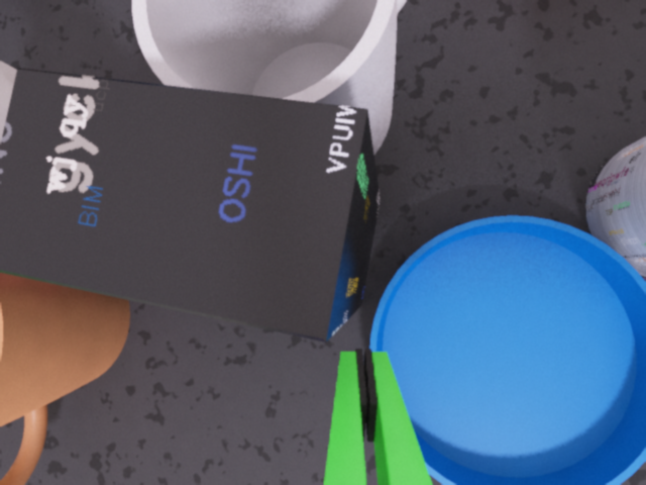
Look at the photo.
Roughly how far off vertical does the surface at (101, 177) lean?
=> 90°
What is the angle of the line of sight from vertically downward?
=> 10°
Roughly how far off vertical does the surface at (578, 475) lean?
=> 9°
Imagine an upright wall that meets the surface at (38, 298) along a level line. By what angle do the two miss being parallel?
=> 3°
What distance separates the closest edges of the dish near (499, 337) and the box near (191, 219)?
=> 0.8 centimeters
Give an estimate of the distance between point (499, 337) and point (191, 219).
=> 15.8 centimeters
